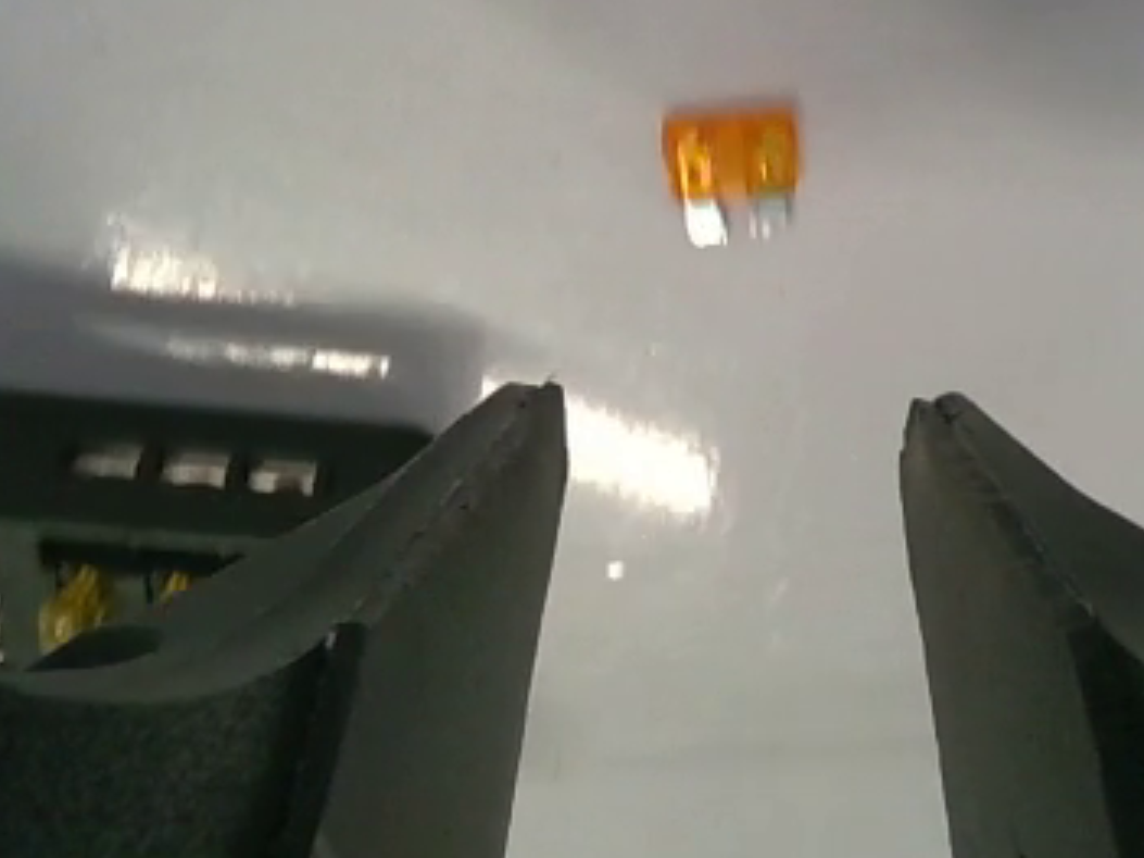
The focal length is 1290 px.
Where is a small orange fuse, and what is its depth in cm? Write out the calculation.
Location: (734, 161)
Edges: (669, 177), (796, 177)
Size in the image = 796 − 669 = 127 px
Actual size ≈ 1.8 cm
Depth = focal length × actual size / size in the image = 1290 × 1.8 / 127 = 18.3 cm
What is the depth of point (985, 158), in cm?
18.5
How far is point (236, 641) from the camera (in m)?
0.07
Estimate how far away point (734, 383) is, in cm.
20.1
